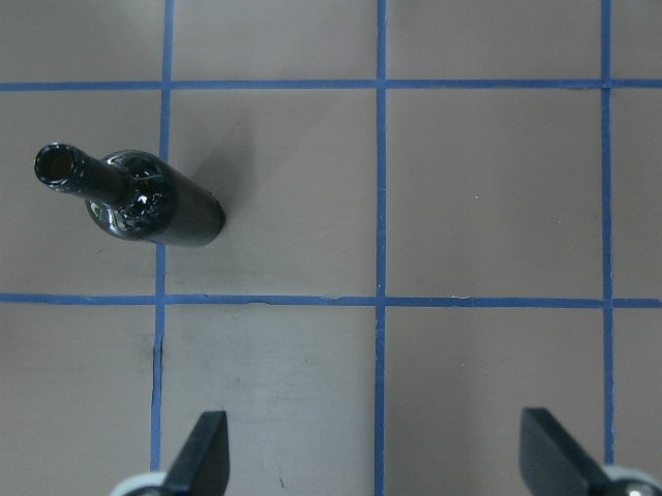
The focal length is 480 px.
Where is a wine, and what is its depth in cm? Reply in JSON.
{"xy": [146, 202], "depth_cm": 35.5}
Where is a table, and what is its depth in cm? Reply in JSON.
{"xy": [486, 197], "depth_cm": 51.8}
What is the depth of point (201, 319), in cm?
52.2
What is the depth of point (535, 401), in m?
0.504
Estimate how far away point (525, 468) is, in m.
0.143
